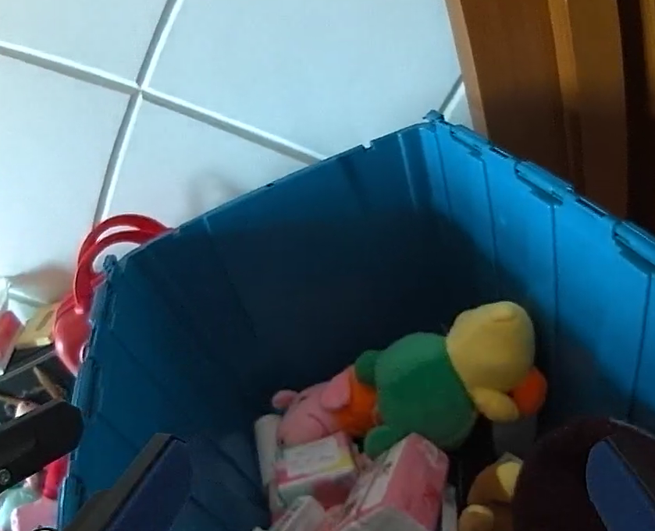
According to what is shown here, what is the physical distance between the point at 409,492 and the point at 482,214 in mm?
270

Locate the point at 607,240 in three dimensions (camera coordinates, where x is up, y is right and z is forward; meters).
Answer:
(0.019, 0.179, 0.273)

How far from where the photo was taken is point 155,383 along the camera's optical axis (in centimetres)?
42.9

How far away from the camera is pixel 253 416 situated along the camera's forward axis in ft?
2.048

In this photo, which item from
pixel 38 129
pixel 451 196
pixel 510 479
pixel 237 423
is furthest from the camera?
pixel 38 129

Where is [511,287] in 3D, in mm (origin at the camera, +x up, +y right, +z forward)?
(-20, 177, 440)

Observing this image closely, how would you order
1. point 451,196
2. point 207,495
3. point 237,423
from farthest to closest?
point 237,423
point 451,196
point 207,495

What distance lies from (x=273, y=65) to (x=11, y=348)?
0.618m

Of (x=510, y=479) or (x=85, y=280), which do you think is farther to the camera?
(x=85, y=280)

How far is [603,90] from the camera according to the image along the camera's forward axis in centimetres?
52.7

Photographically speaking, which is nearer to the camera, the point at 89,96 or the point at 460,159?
the point at 460,159

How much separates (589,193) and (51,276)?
876 mm

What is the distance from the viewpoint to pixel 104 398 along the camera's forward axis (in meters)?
0.331

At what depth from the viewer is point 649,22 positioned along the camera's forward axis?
48.4 centimetres

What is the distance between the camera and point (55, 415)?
0.446 ft

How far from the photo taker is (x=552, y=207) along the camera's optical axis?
32.5cm

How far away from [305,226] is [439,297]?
209 mm

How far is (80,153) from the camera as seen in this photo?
65.2cm

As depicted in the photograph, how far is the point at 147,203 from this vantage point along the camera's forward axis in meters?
0.712

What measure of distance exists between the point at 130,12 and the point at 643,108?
736 mm

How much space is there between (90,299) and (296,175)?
0.327 m

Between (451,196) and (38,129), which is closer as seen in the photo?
(451,196)

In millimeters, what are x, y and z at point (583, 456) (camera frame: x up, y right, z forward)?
(-133, 177, 283)
